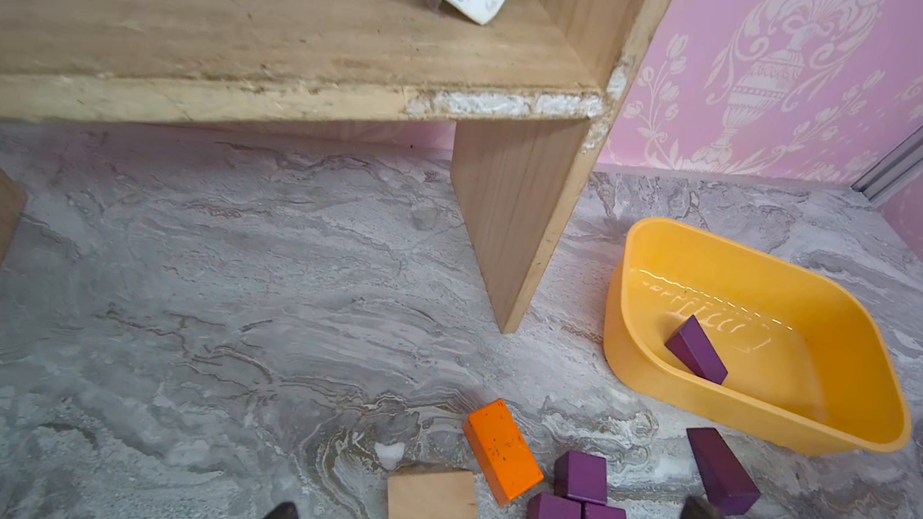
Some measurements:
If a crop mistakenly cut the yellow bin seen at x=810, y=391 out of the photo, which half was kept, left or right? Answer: Left
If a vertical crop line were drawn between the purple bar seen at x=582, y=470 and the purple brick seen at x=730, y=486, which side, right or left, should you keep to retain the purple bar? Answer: Left
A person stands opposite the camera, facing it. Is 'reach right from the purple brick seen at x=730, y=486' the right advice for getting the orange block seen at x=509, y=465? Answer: Yes
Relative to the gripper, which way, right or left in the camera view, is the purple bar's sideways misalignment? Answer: Right
